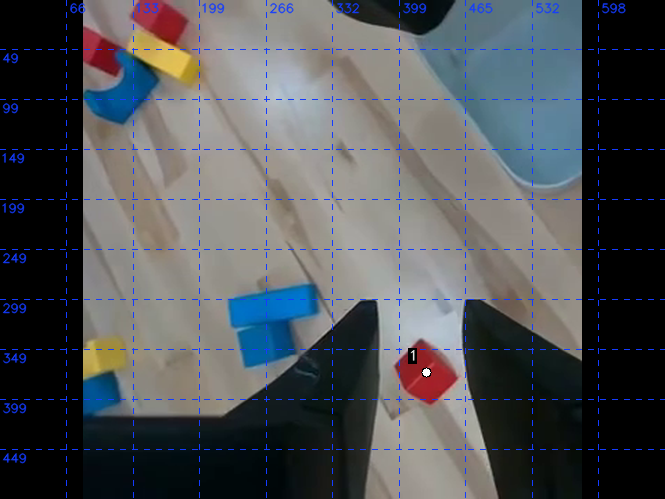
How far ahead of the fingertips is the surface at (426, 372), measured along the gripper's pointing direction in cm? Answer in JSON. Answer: {"result_cm": 17.3}
